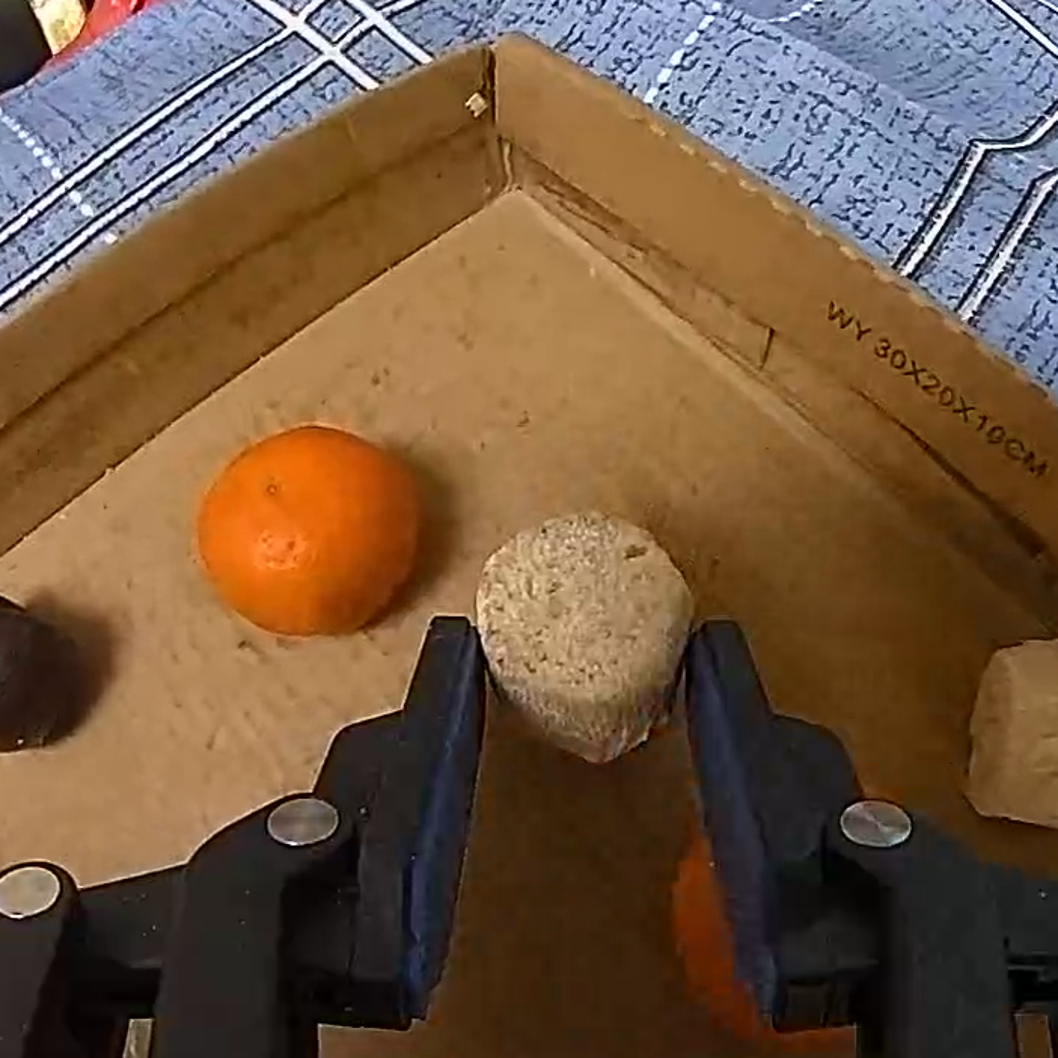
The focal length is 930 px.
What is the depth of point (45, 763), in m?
0.13
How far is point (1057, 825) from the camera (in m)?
0.11
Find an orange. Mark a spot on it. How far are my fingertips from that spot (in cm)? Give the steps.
Where the fingertips would meet: pixel (582, 658), depth ≈ 12.9 cm
Orange: pixel (308, 531), depth ≈ 12.3 cm
Forward = object depth - fingertip depth = 12.3 - 12.9 = -0.6 cm
Right of the fingertips ≈ -3.8 cm
Down from the fingertips ≈ -1.9 cm
Distance = √(forward² + right² + down²) = √((-0.6)² + (-3.8)² + (-1.9)²) = 4.3 cm
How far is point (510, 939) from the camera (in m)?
0.11
